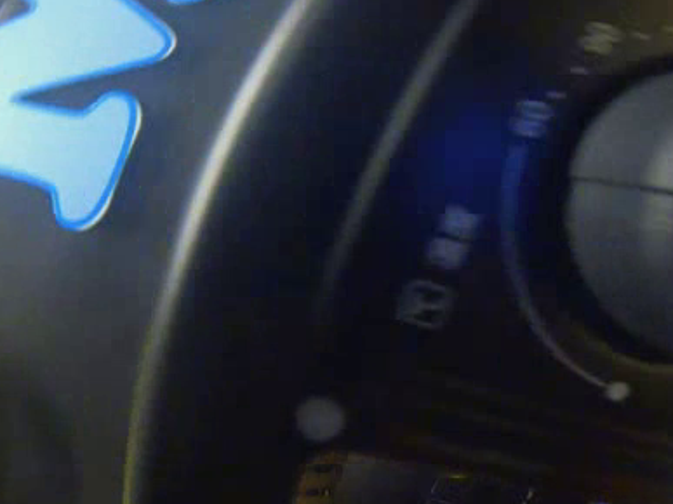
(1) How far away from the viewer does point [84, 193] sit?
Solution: It's roughly 15.6in from the lens.
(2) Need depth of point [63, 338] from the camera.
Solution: Approximately 15.8in.
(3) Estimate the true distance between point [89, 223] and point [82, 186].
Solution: My estimate is 1.3in.
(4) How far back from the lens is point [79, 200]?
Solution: Looks like 15.6in.
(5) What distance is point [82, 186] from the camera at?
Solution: Looks like 15.5in.
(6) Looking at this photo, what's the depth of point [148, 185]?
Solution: The depth is 15.4in.
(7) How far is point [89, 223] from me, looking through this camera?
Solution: Around 15.6in.
